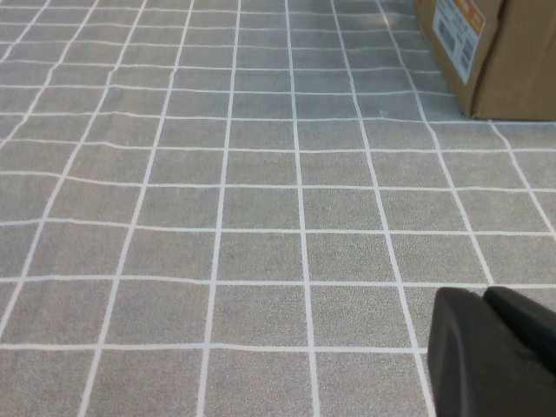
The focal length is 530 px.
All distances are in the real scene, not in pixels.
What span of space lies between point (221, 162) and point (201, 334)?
0.135 metres

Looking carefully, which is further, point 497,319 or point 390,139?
point 390,139

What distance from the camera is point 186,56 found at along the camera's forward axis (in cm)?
45.8

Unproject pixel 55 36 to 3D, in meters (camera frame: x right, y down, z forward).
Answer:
(-0.199, -0.167, 0.481)

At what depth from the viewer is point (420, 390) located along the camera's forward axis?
23.2 centimetres

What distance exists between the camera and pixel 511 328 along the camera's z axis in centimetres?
9.1

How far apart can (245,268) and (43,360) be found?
10.5 centimetres

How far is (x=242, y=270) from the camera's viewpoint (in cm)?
28.0

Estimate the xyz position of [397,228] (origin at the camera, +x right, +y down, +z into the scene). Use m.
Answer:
(0.071, 0.004, 0.307)

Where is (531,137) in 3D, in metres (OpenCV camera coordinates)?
(0.182, -0.059, 0.378)

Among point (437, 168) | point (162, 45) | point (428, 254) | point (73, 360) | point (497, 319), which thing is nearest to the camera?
point (497, 319)

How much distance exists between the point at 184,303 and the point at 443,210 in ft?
0.537

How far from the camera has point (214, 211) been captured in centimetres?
31.3

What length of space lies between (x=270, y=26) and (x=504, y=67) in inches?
9.09

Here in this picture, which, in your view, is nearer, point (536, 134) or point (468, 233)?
point (468, 233)

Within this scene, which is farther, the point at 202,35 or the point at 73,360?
the point at 202,35

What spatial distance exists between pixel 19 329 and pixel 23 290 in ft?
0.079

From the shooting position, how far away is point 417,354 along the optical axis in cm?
24.5

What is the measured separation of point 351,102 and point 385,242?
15.1 centimetres

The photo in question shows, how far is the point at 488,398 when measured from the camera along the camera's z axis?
6.7 cm

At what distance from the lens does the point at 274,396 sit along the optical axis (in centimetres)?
22.8

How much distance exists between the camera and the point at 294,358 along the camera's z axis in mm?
241

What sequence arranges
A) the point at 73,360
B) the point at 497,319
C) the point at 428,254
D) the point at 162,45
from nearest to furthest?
the point at 497,319
the point at 73,360
the point at 428,254
the point at 162,45
